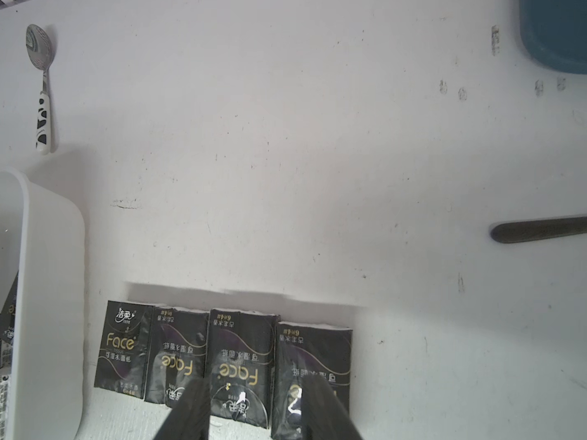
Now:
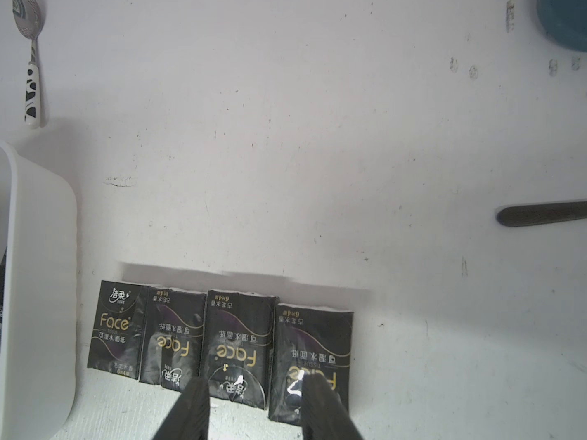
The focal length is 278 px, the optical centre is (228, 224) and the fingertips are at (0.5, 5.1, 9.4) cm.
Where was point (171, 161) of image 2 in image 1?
[175, 183]
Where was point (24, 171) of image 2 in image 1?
[35, 196]
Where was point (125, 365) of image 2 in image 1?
[131, 384]
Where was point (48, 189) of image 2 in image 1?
[57, 213]
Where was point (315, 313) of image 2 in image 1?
[314, 331]
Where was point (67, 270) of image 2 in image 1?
[76, 291]
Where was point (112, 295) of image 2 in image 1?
[118, 315]
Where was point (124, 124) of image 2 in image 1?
[129, 148]
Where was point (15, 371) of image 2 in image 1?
[24, 390]
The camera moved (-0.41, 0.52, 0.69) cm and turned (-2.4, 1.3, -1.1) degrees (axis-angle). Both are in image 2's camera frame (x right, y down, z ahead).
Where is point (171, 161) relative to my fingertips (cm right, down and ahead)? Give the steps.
In image 1: (175, 183)
Lens distortion: small
With the camera's turn undone = (175, 183) rotated by (2.4, -1.3, 1.1) degrees = (169, 170)
Disparity in y = 170 - 161 = 9 px, too small to triangulate
Depth ≈ 23.7 cm
Right of the camera ≈ -4.8 cm
Down from the camera ≈ -5.0 cm
Offset = (right, down, depth) - fingertips = (-4.8, -5.0, 23.7) - (0.5, 5.1, 9.4) = (-5.3, -10.1, 14.3) cm
Is that point where the fingertips would close? no
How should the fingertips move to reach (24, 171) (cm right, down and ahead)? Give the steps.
In image 1: (35, 196)
Lens distortion: small, but non-square pixels can throw off triangulation
Depth ≈ 20.8 cm
Right of the camera ≈ -15.4 cm
Down from the camera ≈ -3.8 cm
Offset = (right, down, depth) - fingertips = (-15.4, -3.8, 20.8) - (0.5, 5.1, 9.4) = (-15.9, -8.9, 11.4) cm
Is that point where the fingertips would close? no
